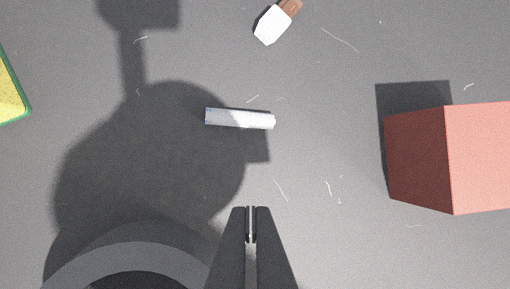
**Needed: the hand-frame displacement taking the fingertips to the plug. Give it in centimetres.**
right 1.7, up 5.1, forward 12.1

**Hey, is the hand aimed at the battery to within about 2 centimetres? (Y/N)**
Y

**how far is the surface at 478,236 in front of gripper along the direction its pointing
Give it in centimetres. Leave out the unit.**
7.5

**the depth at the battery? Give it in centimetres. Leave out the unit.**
19.5

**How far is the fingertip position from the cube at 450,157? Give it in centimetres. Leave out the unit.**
11.6

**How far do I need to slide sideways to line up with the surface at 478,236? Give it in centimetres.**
right 16.9

